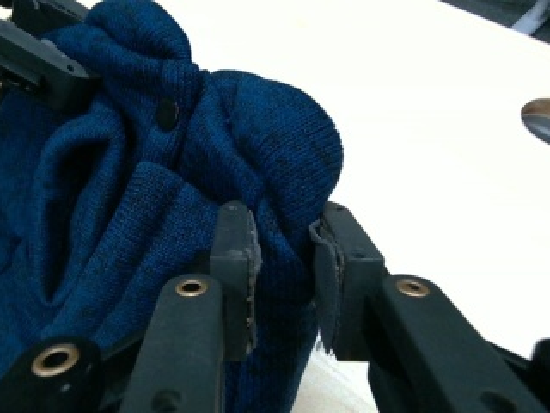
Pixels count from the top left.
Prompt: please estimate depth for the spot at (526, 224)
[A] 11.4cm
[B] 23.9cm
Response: B

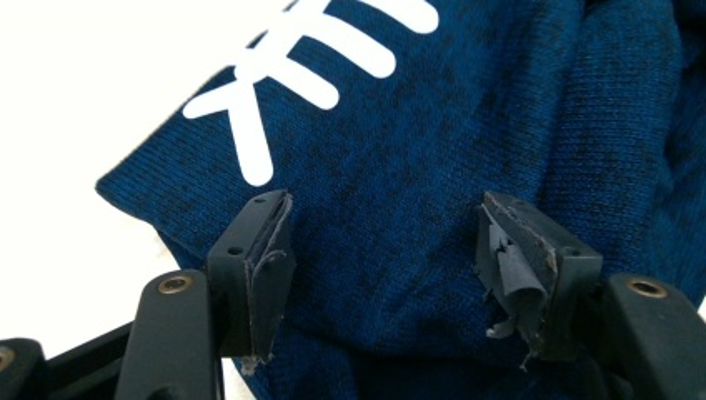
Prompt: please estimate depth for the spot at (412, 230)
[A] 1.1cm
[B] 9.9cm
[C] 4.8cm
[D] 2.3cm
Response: B

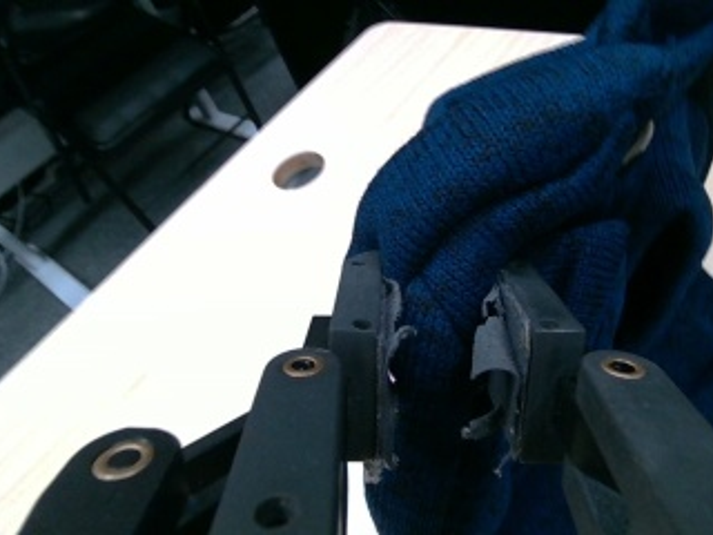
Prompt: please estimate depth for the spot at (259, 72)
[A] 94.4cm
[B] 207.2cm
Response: B

